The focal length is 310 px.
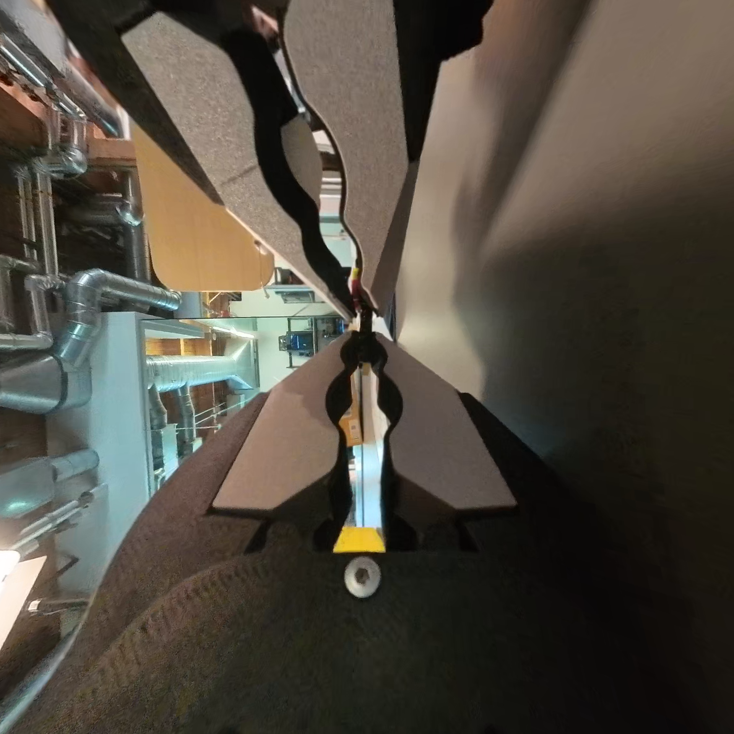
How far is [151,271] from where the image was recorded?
3461 millimetres

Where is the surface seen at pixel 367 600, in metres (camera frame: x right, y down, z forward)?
(0.000, 0.037, 0.048)

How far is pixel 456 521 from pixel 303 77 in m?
0.106

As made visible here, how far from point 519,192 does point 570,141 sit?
0.019 metres

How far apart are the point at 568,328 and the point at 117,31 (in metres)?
0.127

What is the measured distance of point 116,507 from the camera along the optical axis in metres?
2.668

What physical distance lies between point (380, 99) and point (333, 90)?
0.038ft

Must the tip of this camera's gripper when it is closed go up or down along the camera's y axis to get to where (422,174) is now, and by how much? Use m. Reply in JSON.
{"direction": "up", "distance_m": 0.094}

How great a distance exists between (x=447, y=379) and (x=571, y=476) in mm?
77

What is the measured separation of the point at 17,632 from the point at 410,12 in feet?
13.048

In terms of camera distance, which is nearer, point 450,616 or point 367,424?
point 450,616

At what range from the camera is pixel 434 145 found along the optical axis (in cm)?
15.5

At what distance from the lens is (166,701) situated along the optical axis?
1.51 inches

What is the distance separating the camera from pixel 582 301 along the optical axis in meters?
0.068

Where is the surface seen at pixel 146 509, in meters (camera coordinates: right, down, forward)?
(-0.046, 0.029, 0.064)

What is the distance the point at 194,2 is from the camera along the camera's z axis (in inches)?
2.83

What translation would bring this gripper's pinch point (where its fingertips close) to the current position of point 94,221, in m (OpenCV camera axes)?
(-2.495, -1.315, 2.664)

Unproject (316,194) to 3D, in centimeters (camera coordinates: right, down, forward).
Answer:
(-2.1, -7.2, 12.9)

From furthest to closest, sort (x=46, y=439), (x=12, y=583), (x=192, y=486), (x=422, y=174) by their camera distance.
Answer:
(x=46, y=439)
(x=12, y=583)
(x=422, y=174)
(x=192, y=486)

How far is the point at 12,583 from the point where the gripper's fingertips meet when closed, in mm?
1073

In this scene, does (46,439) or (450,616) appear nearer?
(450,616)

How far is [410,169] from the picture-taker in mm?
85

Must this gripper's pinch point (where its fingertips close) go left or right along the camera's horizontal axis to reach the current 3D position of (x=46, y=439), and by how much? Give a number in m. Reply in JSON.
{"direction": "left", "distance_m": 2.811}

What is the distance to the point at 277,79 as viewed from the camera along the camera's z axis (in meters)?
0.091

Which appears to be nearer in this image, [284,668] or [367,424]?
[284,668]

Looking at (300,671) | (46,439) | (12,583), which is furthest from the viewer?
(46,439)

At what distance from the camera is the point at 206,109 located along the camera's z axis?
0.265 feet
